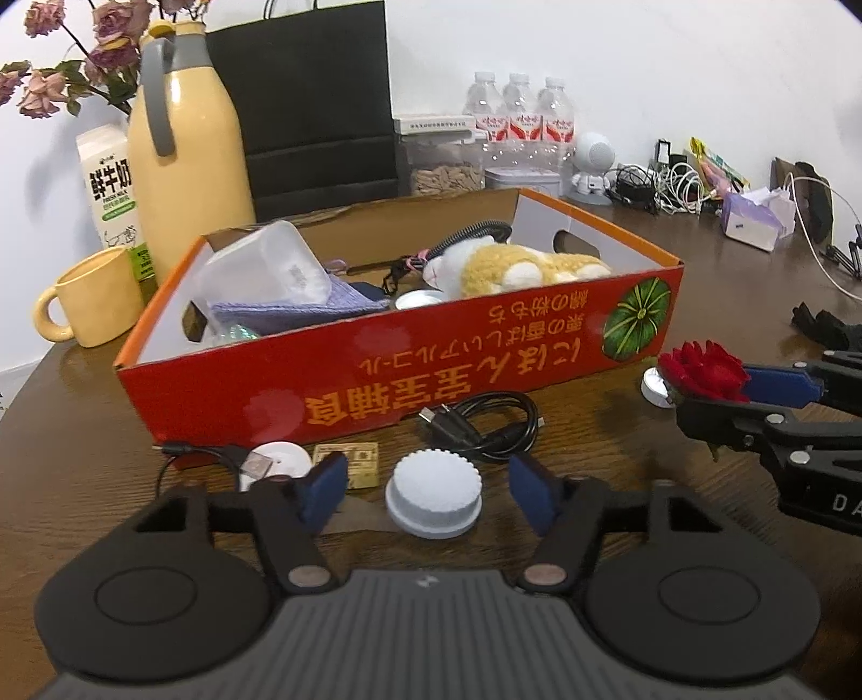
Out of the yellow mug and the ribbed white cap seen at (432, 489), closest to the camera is the ribbed white cap.
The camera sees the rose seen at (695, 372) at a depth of fourteen centimetres.
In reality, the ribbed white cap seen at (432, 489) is four centimetres wide.
